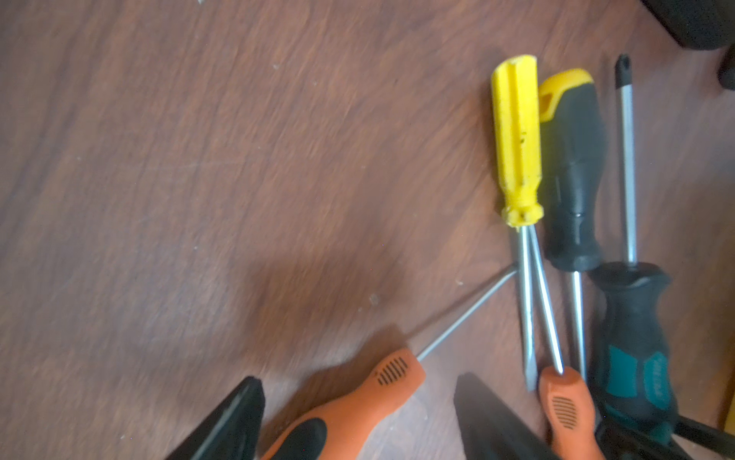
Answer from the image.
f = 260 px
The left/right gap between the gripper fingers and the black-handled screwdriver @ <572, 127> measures 9.2 cm right.
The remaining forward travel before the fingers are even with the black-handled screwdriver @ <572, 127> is 5.8 cm.
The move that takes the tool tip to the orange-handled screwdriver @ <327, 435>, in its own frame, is 1.4 cm left, 2.4 cm down and 0.5 cm back.
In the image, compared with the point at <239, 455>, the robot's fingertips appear higher.
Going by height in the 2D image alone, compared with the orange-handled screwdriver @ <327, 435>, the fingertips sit higher.
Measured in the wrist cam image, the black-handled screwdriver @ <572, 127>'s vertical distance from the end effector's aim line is 7.7 cm up.
